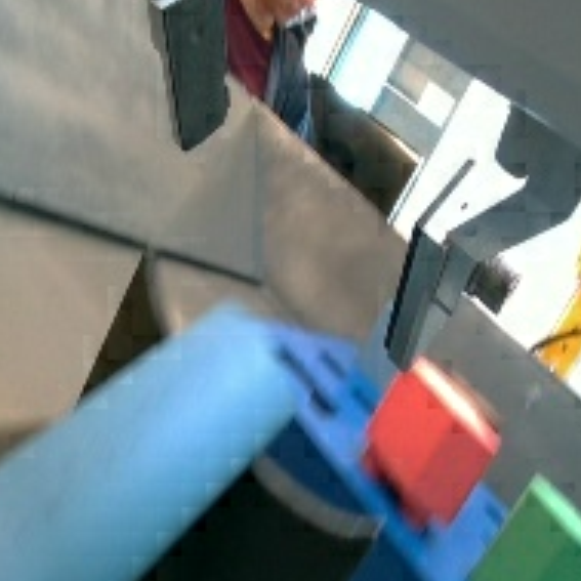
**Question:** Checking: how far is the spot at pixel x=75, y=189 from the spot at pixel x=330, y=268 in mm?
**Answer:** About 342 millimeters.

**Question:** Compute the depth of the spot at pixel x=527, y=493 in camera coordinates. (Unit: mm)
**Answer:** About 233 millimeters.

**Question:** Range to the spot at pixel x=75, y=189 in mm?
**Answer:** About 372 millimeters.

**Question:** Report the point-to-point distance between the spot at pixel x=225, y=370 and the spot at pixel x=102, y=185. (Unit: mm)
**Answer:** About 297 millimeters.

